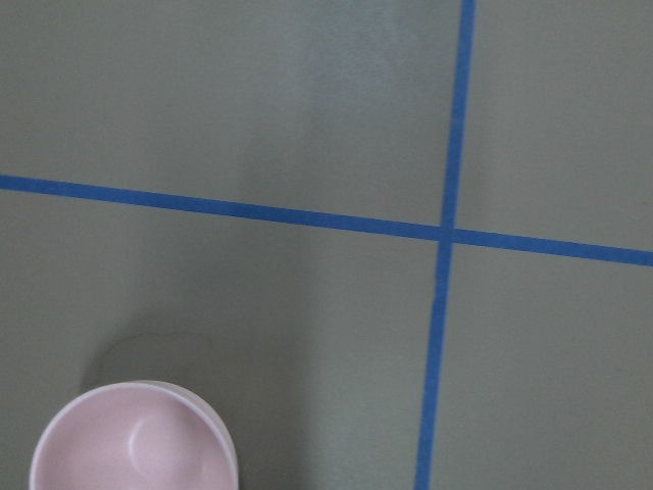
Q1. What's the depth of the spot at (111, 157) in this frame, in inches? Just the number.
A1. 12.9

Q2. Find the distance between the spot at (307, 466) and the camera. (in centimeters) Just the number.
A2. 32.3

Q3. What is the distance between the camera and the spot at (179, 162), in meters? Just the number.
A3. 0.327

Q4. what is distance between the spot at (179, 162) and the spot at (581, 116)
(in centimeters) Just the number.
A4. 27.9

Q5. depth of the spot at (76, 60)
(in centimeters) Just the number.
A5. 32.8

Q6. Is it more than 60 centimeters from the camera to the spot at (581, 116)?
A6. No.

